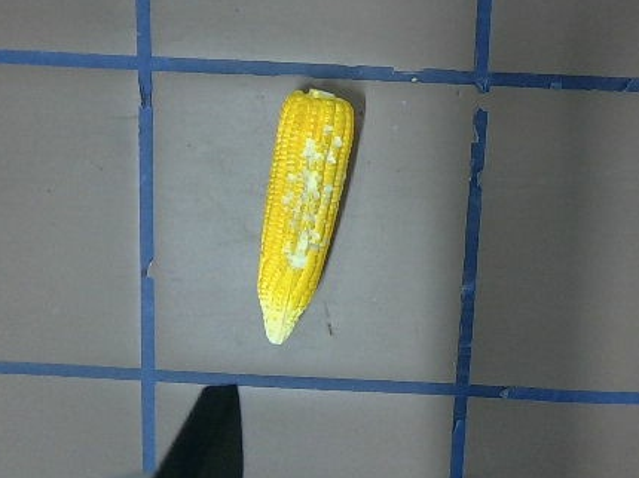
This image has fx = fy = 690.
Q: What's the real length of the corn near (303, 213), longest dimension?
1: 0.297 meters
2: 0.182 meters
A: 2
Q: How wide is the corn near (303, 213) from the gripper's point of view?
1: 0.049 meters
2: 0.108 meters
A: 1
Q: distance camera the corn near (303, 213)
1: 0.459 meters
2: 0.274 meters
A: 1
